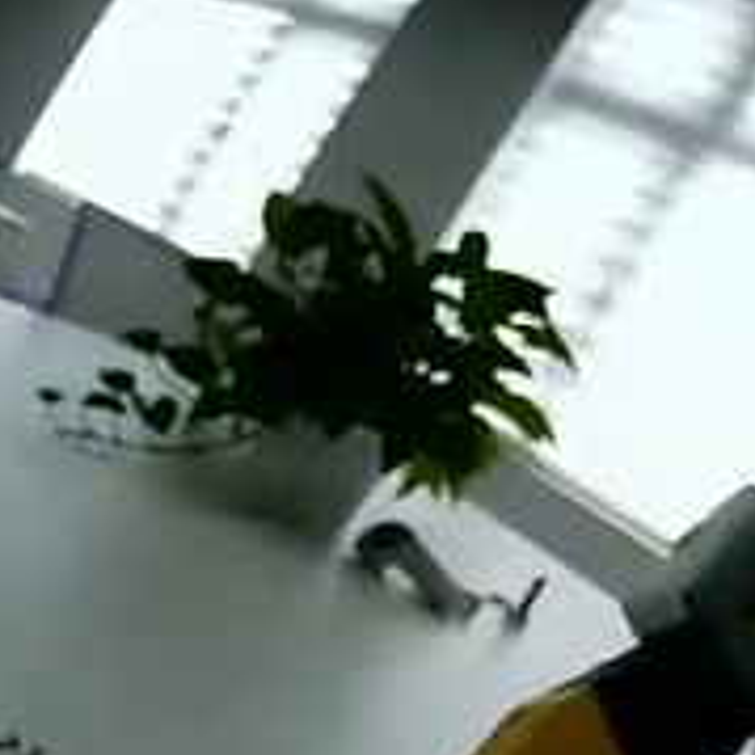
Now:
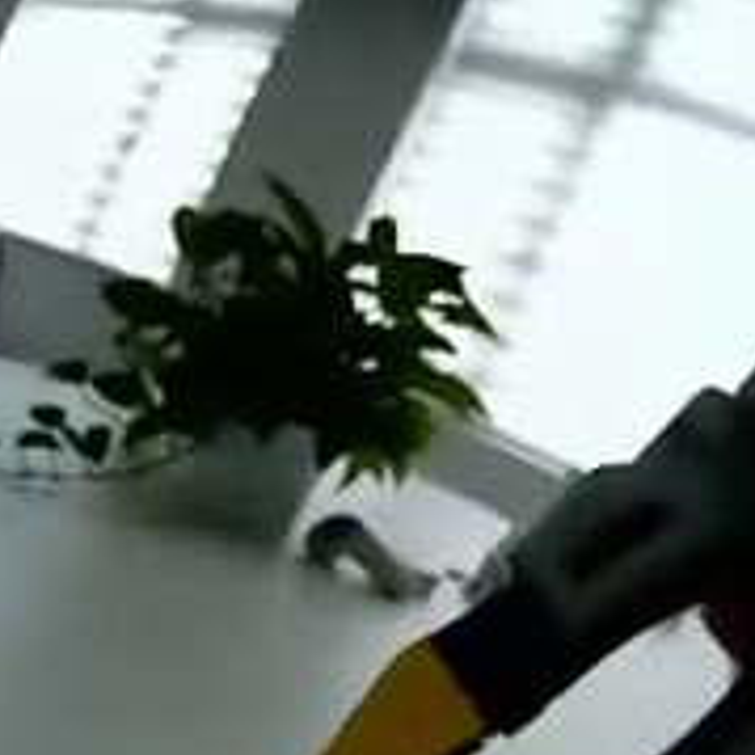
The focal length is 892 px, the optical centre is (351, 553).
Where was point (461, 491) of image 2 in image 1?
[507, 518]
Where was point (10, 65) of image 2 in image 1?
[109, 40]
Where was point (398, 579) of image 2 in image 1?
[444, 595]
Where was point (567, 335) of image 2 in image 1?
[637, 378]
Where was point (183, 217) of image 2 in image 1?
[275, 202]
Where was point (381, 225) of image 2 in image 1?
[473, 238]
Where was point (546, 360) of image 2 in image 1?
[610, 402]
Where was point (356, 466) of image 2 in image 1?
[415, 476]
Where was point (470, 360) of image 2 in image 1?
[541, 387]
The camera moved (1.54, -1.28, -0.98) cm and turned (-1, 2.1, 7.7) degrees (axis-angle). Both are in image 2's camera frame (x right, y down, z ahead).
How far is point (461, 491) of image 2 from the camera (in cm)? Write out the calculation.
Same point in image 1: (507, 518)
Lens distortion: small
Corrected for the turn = (507, 518) rotated by (1, -2.1, -7.7) degrees = (467, 484)
Disparity in y = 484 − 491 = -7 px, too small to triangulate
Depth by eye ≈ 257.3 cm
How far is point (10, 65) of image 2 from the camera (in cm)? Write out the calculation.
Same point in image 1: (109, 40)
Lens distortion: too large to triangulate
Depth by eye ≈ 370.4 cm
